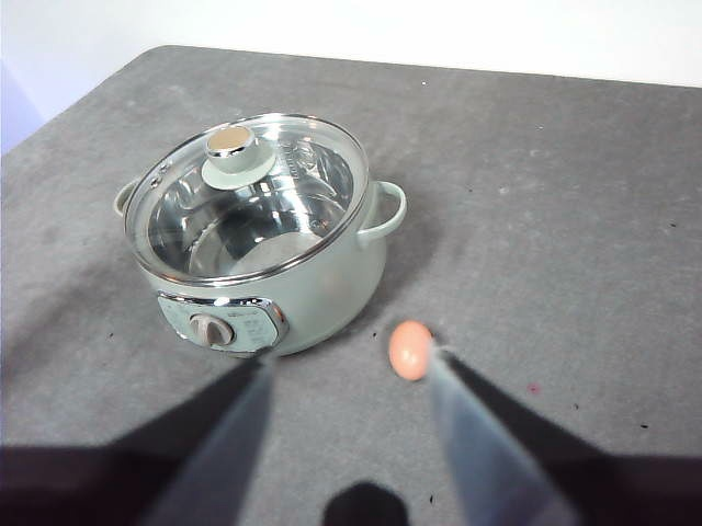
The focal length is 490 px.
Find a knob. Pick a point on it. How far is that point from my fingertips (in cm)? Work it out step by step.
Where the fingertips would meet: at (359, 356), depth ~ 13.4 cm
Knob: at (213, 331), depth ~ 42.6 cm
Ahead = object depth - fingertip depth = 42.6 - 13.4 = 29.2 cm
Right of the fingertips ~ -12.6 cm
Down from the fingertips ~ 3.4 cm
Straight-line distance = sqrt(ahead**2 + right**2 + down**2) = sqrt(29.2**2 + (-12.6)**2 + 3.4**2) = 32.0 cm
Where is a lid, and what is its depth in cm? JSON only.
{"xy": [255, 194], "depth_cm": 54.9}
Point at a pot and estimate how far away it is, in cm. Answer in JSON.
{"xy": [255, 236], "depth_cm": 57.9}
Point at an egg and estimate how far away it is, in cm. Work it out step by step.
Location: (410, 340)
Opposite edges: (404, 378), (414, 320)
Apparent size = sqrt((414 - 404)**2 + (378 - 320)**2) = 59 px
Physical size ~ 5.4 cm
Distance = focal length * physical size / apparent size = 490 * 5.4 / 59 = 44.8 cm
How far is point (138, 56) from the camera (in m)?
1.034
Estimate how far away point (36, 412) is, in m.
0.505
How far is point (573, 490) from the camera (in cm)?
6.7
